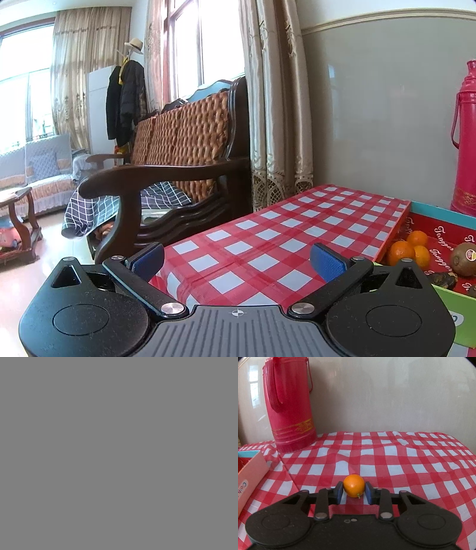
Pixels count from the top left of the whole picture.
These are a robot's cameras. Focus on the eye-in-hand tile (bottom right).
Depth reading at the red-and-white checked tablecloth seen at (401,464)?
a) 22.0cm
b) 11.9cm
a
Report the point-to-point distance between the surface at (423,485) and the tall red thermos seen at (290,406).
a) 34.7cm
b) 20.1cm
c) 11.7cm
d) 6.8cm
a
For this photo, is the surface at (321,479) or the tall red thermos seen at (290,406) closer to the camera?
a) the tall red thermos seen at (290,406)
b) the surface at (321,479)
b
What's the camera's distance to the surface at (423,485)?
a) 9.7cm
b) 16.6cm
b
